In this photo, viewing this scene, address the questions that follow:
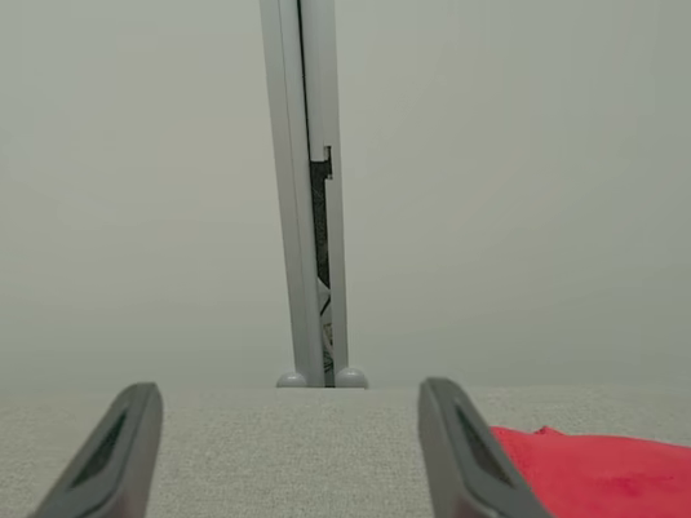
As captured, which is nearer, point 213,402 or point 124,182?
point 213,402

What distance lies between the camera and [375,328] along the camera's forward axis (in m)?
0.754

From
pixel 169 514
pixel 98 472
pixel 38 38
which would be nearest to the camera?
pixel 98 472

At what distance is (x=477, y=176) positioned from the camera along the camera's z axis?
0.698 m

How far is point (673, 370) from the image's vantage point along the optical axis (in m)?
0.751

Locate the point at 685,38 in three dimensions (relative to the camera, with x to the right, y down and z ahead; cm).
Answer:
(31.4, -20.3, 65.3)

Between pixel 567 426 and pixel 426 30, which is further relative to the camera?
pixel 426 30

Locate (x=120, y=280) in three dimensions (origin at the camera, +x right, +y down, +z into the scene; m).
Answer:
(-0.264, 0.025, 0.729)

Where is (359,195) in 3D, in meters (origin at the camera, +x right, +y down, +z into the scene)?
(0.013, -0.066, 0.709)

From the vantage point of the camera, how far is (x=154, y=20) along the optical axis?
0.652 m

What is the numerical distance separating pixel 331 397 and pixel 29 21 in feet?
1.649

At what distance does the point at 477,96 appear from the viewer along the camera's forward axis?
675mm

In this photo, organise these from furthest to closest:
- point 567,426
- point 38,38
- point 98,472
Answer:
point 38,38, point 567,426, point 98,472

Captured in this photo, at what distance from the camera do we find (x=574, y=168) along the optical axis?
0.692 meters

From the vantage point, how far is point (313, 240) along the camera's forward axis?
2.377 feet

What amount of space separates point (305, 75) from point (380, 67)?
2.98 inches

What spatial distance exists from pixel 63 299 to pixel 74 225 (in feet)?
0.307

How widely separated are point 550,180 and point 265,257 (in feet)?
1.020

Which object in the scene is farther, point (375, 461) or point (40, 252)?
point (40, 252)

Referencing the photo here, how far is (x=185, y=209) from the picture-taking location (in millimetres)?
706

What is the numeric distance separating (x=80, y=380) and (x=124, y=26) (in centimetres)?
41.4

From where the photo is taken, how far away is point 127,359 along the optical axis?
2.484ft

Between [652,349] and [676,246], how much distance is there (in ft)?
0.395
